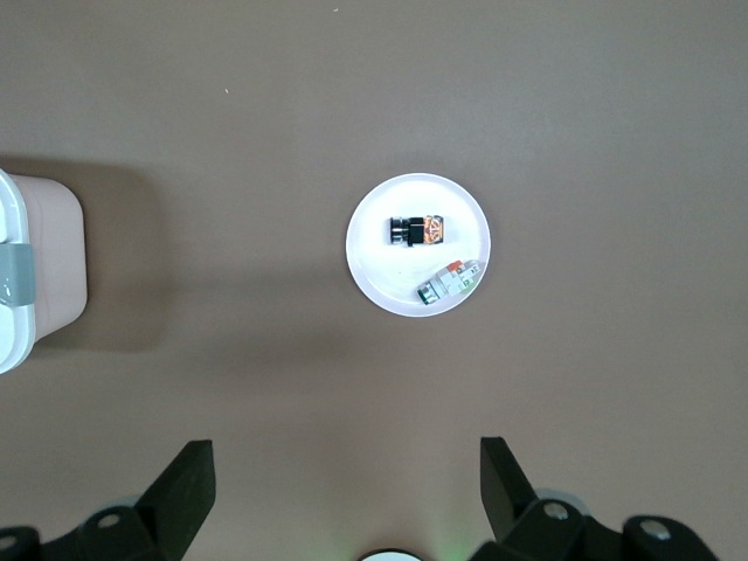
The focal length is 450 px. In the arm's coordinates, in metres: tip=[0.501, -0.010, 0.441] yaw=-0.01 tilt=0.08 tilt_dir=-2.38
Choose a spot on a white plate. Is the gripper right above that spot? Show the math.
White plate: pixel (388, 271)
Spot straight below the gripper: (384, 269)
Offset right in the picture ~ 0.005 m
Offset up in the picture ~ -0.003 m
Picture right, in the arm's axes = (cos(yaw), sin(yaw)) = (cos(-0.01), sin(-0.01)) = (1.000, -0.010)
Picture up, in the arm's axes = (-sin(yaw), cos(yaw)) = (0.010, 1.000)
Move = offset right * picture right + offset up * picture up = 0.005 * (1.000, -0.010) + (-0.003) * (0.010, 1.000) = (0.005, -0.003) m
Goal = tip + move = (0.501, -0.010) + (0.005, -0.003) = (0.506, -0.013) m
Length of the move = sqrt(0.005**2 + (-0.003)**2) = 0.006 m
Lined up (within 0.02 m)? 0.006 < 0.02, so yes
